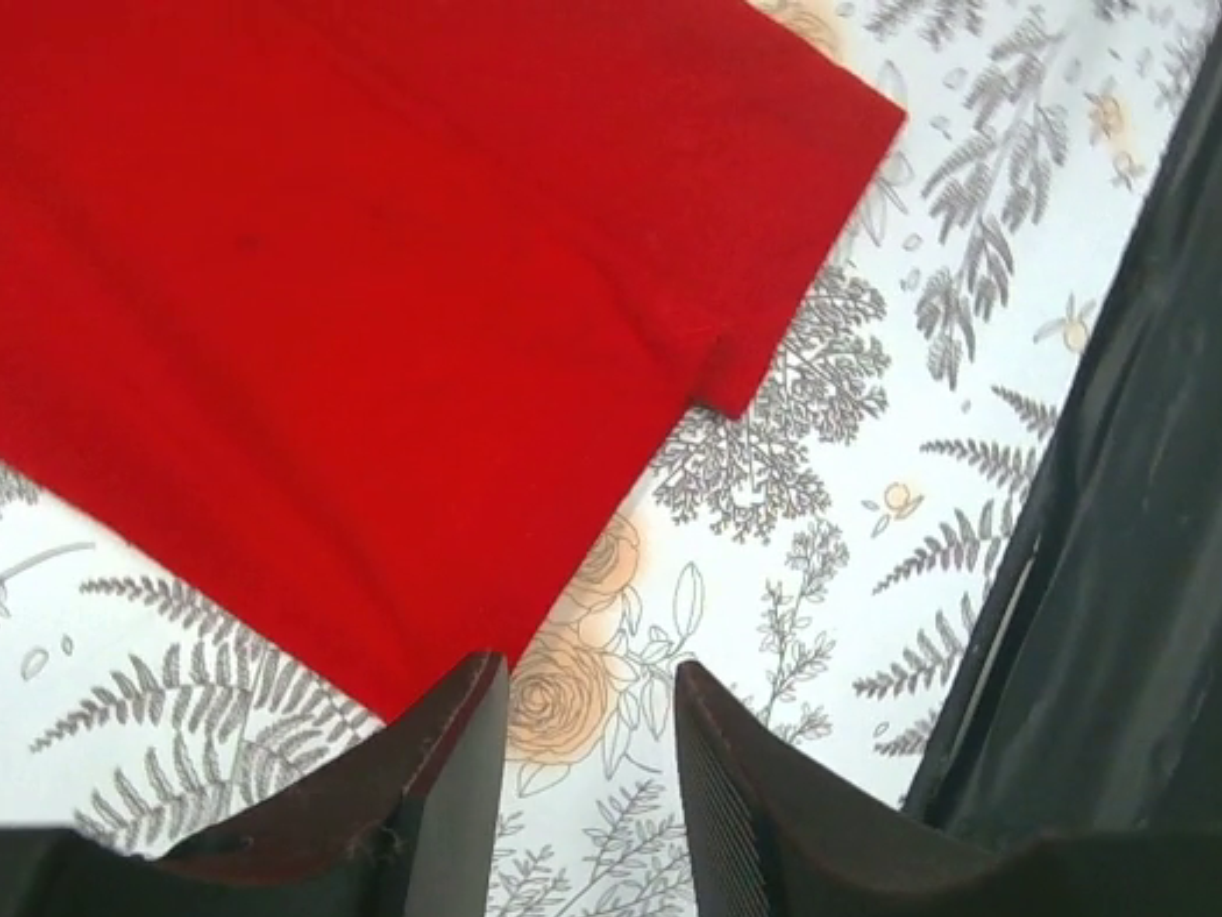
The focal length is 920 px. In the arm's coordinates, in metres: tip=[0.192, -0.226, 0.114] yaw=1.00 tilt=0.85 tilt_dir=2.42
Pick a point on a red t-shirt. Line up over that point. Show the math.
Red t-shirt: at (331, 280)
Going straight down, the gripper lands at: (524, 617)
Offset right in the picture ≈ -0.051 m
Offset up in the picture ≈ 0.086 m
Picture right, in the arm's axes = (cos(yaw), sin(yaw)) = (cos(1.00), sin(1.00)) = (0.540, 0.841)
Picture up, in the arm's axes = (-sin(yaw), cos(yaw)) = (-0.841, 0.540)
Move = offset right · picture right + offset up · picture up = -0.051 · (0.540, 0.841) + 0.086 · (-0.841, 0.540) = (-0.100, 0.004) m
Goal = tip + move = (0.192, -0.226) + (-0.100, 0.004) = (0.092, -0.222) m
Length of the move = √((-0.100)² + 0.004²) = 0.100 m
Lined up already (within 0.02 m)? 0.100 ≥ 0.02, so no
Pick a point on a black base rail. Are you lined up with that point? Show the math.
Black base rail: at (1192, 536)
Going straight down, the gripper lands at: (524, 617)
Offset right in the picture ≈ 0.206 m
Offset up in the picture ≈ 0.023 m
Picture right, in the arm's axes = (cos(yaw), sin(yaw)) = (cos(1.00), sin(1.00)) = (0.540, 0.841)
Picture up, in the arm's axes = (-sin(yaw), cos(yaw)) = (-0.841, 0.540)
Move = offset right · picture right + offset up · picture up = 0.206 · (0.540, 0.841) + 0.023 · (-0.841, 0.540) = (0.092, 0.186) m
Goal = tip + move = (0.192, -0.226) + (0.092, 0.186) = (0.284, -0.040) m
Length of the move = √(0.092² + 0.186²) = 0.208 m
Lined up (within 0.02 m)? 0.208 ≥ 0.02, so no
